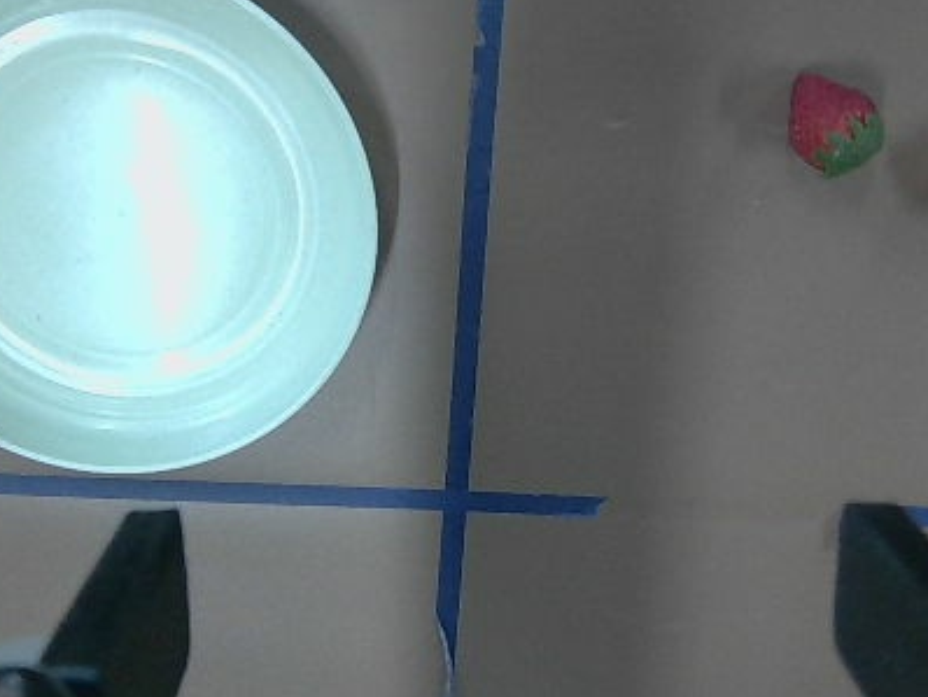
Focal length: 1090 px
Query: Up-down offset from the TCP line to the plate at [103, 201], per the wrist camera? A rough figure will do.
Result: Up 1 centimetre.
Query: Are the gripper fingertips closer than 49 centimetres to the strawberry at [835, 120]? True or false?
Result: True.
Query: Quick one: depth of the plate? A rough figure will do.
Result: About 41 centimetres.
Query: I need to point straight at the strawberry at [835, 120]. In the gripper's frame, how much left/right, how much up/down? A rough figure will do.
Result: Move 13 centimetres to the right and 4 centimetres up.
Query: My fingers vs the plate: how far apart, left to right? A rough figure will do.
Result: Left 14 centimetres.
